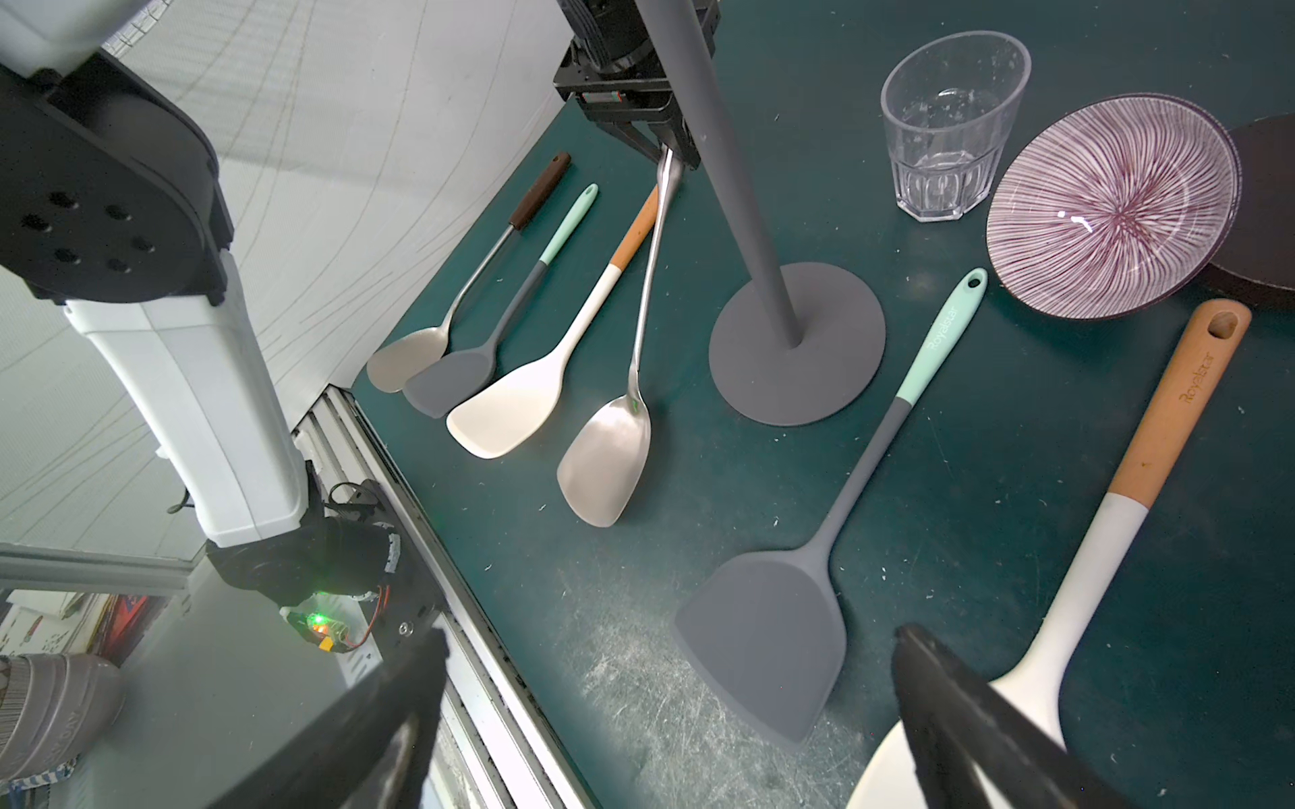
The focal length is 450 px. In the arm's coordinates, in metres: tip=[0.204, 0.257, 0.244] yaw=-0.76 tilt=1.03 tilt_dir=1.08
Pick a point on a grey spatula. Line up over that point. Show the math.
Grey spatula: at (938, 330)
Where the gripper would land: (817, 664)
Error right in the image ≈ 0.111 m
Error up in the image ≈ 0.192 m
Image right, in the arm's axes = (cos(yaw), sin(yaw)) = (cos(-0.76), sin(-0.76)) = (0.725, -0.689)
Image up, in the arm's axes = (-sin(yaw), cos(yaw)) = (0.689, 0.725)
Move = error right * image right + error up * image up = 0.111 * (0.725, -0.689) + 0.192 * (0.689, 0.725) = (0.213, 0.063) m
New position = tip + move = (0.204, 0.257) + (0.213, 0.063) = (0.417, 0.320) m
Length of the move = sqrt(0.213^2 + 0.063^2) = 0.222 m
Lined up before moving (within 0.02 m)? 0.222 >= 0.02, so no
